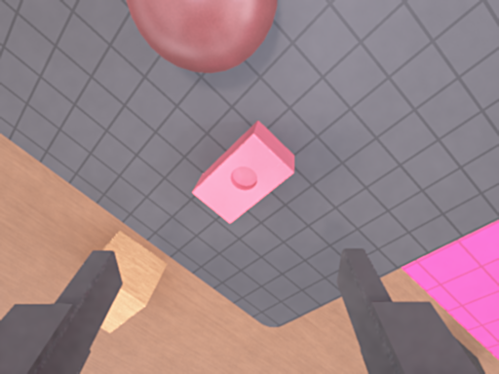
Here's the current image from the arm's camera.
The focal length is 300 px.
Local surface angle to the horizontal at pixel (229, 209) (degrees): 0°
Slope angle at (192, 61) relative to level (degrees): 51°
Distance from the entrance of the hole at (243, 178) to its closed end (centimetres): 0.6 cm
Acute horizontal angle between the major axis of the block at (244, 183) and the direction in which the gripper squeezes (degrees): 46°
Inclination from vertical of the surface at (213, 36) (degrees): 54°
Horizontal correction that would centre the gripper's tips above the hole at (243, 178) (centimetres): 1.2 cm
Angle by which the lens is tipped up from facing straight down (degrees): 32°
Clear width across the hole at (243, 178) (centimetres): 1.7 cm
